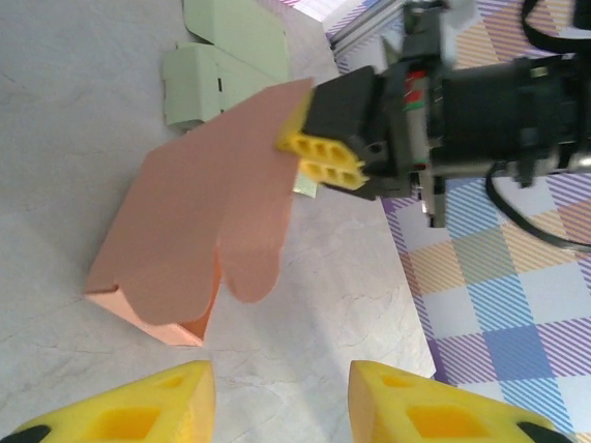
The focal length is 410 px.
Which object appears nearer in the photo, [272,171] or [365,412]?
[365,412]

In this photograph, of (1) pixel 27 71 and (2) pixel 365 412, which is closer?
(2) pixel 365 412

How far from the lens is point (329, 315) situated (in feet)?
1.796

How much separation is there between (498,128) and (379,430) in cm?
16.8

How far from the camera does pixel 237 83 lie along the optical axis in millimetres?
520

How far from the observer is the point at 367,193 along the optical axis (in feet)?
0.776

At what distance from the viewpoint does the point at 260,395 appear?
418mm

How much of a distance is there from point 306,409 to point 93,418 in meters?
0.440

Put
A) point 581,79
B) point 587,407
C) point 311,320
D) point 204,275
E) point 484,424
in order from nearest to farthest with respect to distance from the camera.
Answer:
point 484,424 < point 581,79 < point 204,275 < point 311,320 < point 587,407

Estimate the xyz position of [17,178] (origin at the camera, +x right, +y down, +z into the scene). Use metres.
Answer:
(-0.218, -0.034, 0.308)

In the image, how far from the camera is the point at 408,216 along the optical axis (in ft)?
2.701

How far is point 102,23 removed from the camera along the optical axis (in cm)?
41.9

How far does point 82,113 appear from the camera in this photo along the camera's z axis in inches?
14.49

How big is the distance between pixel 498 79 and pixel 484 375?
0.693 metres

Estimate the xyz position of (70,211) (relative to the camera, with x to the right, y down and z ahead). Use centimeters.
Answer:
(-18.9, -0.8, 33.2)

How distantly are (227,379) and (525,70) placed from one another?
349mm

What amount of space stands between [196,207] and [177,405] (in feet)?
0.644

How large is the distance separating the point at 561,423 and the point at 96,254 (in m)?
0.755

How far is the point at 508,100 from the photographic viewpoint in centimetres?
19.1

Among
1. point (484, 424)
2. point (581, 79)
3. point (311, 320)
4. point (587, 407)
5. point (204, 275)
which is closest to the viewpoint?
point (484, 424)

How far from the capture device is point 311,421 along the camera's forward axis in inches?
18.10

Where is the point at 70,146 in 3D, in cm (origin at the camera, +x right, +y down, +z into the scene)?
(-19.8, -6.6, 34.9)

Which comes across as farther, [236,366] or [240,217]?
[236,366]
